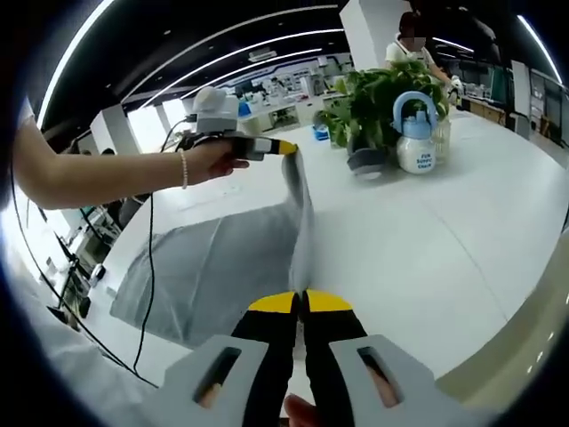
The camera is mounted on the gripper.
(1) Tell which is farther away: the spot at (200, 244) or the spot at (164, 117).
Solution: The spot at (164, 117)
(2) the depth at the grey towel seen at (213, 266)? Report lengths in centimetres.
Solution: Around 34.9cm
(3) What's the depth of the white table seen at (427, 240) in this frame? Report lengths in centimetres.
Solution: Around 26.6cm
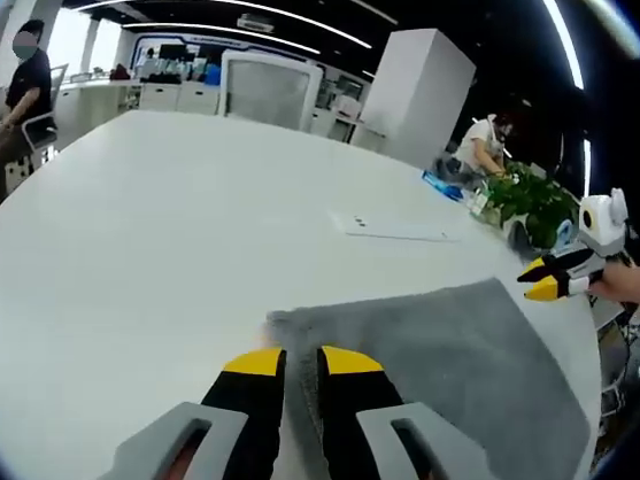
(4) Tell which is farther away: the spot at (453, 117) or the grey towel seen at (448, 355).
Solution: The spot at (453, 117)
(5) the depth at the white counter seen at (149, 246)? Report lengths in centimetres.
Solution: Around 16.4cm
(6) What's the depth of the spot at (207, 61) in this frame? Report lengths in centimetres.
Solution: Around 401.2cm
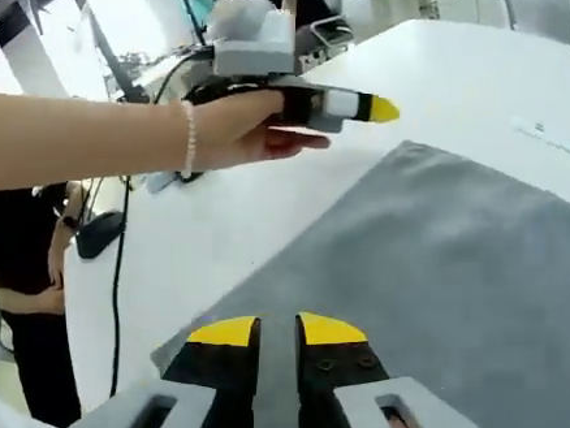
(7) Tell which is farther away: the spot at (312, 55) or the spot at (284, 374).
Solution: The spot at (312, 55)
(8) the depth at the spot at (345, 245)? Report lengths in centimetres.
Solution: Around 23.3cm
(9) What's the depth of the spot at (362, 307) in this frame? Report lengths in centimetres.
Solution: Around 19.0cm
